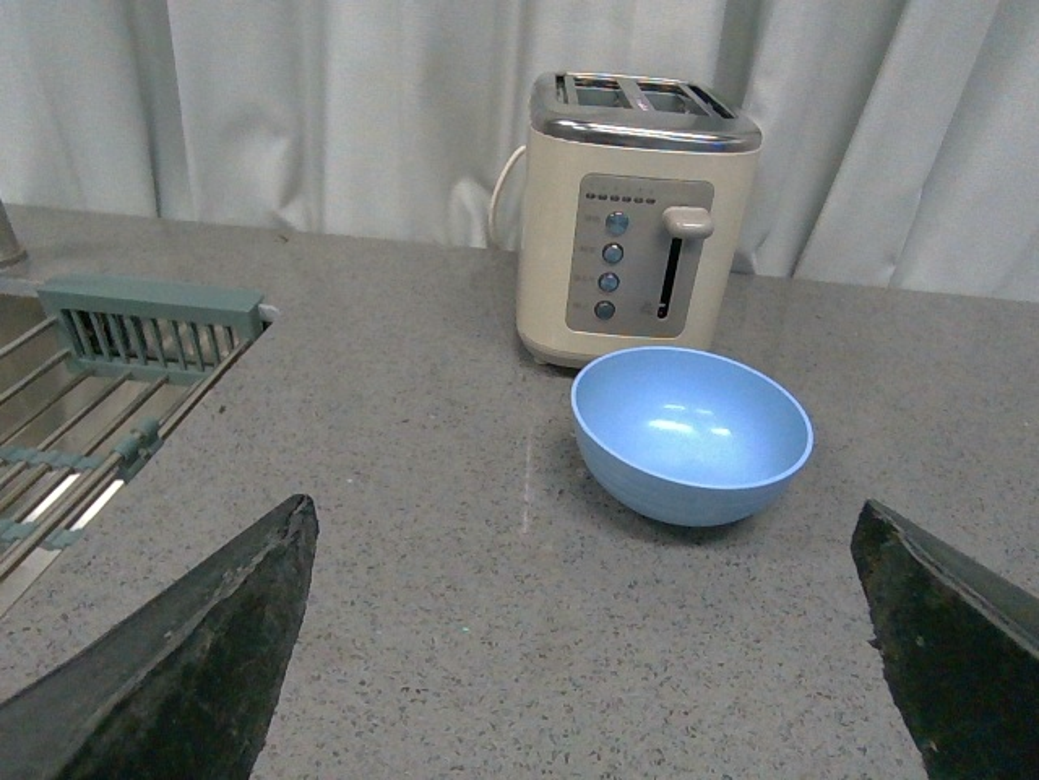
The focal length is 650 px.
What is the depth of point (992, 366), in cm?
55.4
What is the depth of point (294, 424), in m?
0.430
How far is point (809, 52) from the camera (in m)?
0.563
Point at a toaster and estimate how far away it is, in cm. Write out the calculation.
Position in the image: (640, 163)
Edge pixels: (523, 215), (737, 231)
Apparent size = √((737 − 523)² + (231 − 215)²) = 215 px
Physical size ≈ 14.3 cm
Distance from the camera = focal length × physical size ÷ apparent size = 650 × 14.3 ÷ 215 = 43.2 cm
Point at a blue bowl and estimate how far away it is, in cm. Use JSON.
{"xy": [690, 437], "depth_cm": 42.2}
